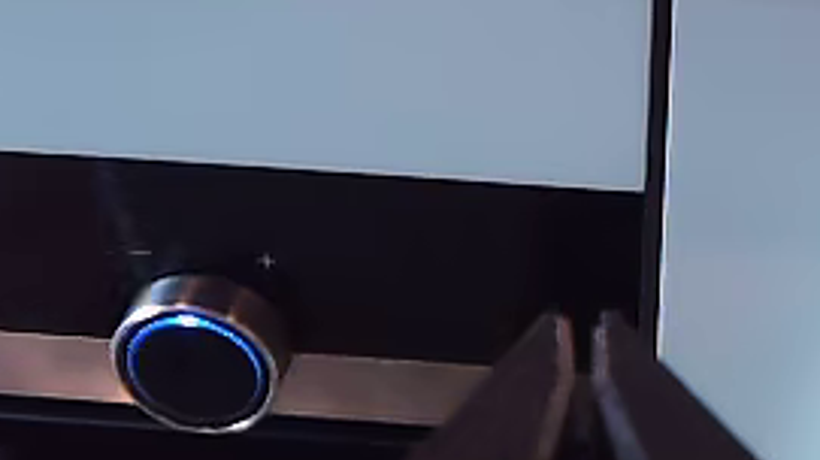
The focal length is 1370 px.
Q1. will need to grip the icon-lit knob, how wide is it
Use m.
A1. roughly 0.049 m

